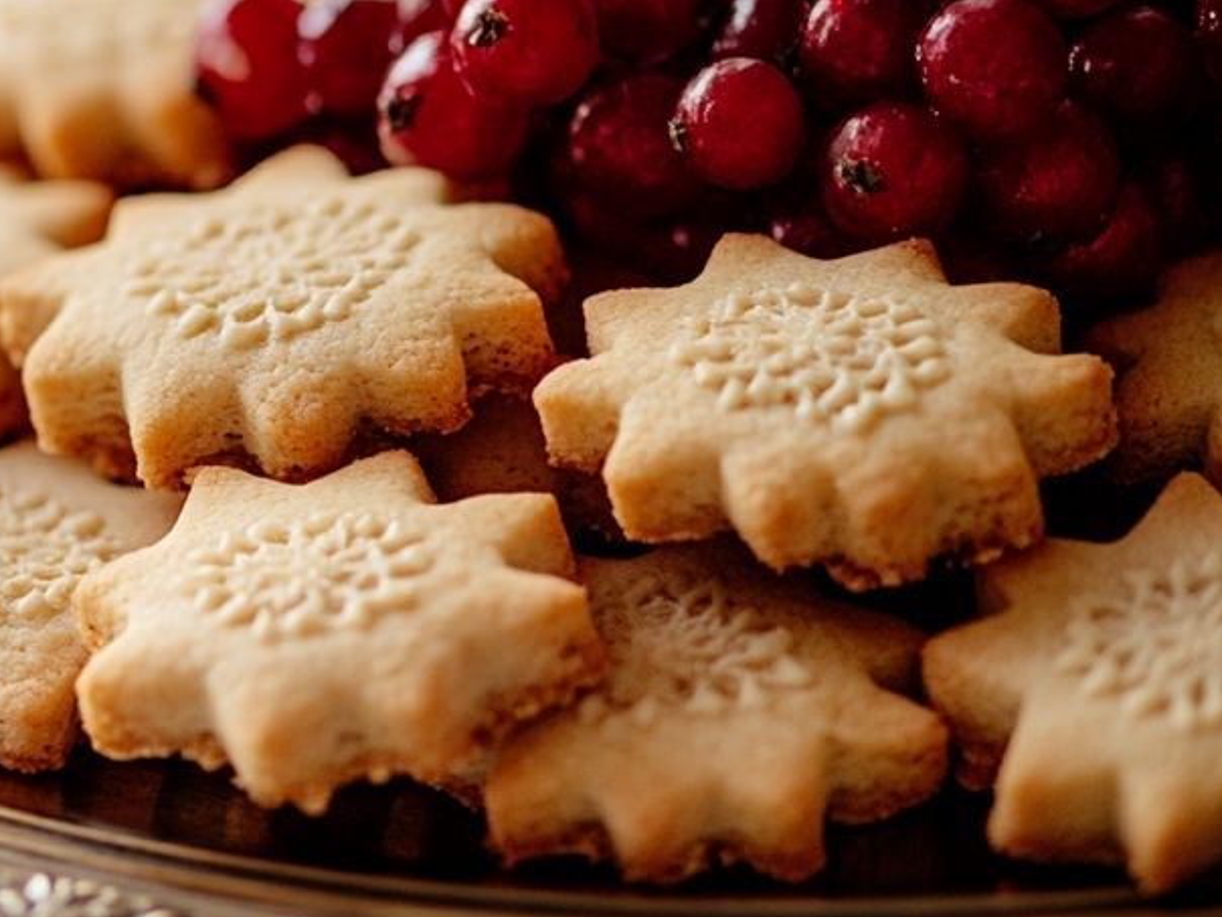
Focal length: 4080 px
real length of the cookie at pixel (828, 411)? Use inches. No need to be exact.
2 in

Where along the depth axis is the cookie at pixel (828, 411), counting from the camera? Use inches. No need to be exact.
13 in

